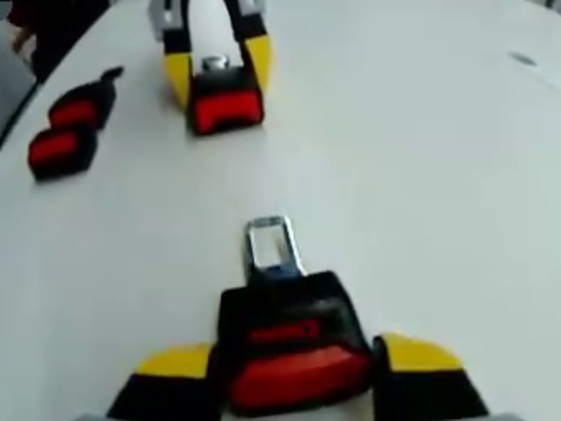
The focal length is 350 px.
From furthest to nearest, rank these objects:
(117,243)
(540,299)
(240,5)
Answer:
(240,5)
(117,243)
(540,299)

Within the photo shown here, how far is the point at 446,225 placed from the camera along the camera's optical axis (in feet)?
0.543

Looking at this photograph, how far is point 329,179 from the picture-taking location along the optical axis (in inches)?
7.73

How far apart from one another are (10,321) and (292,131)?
21.2 centimetres

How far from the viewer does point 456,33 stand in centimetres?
39.1

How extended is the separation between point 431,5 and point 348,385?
651 mm

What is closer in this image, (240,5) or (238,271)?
(238,271)

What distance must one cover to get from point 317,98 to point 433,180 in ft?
0.394

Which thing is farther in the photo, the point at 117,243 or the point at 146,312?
the point at 117,243

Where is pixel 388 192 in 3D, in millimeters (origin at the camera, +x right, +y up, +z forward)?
(59, 10, 185)

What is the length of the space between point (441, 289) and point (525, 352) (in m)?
0.050

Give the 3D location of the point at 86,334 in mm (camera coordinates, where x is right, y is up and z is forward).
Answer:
(-88, -58, 134)

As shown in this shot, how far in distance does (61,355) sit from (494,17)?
75.0 cm

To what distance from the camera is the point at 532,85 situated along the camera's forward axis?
0.925 feet

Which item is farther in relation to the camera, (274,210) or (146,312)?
(274,210)

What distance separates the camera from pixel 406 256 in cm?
15.5

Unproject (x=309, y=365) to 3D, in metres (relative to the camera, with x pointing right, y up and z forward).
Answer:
(0.008, -0.046, 0.095)

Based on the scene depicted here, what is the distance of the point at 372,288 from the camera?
145mm

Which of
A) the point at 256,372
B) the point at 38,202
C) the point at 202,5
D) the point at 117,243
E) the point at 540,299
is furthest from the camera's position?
the point at 202,5

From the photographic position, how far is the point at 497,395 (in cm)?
10.2

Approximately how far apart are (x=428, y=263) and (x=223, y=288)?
0.094m

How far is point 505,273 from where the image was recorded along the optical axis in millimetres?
141

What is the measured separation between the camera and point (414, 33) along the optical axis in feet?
1.263
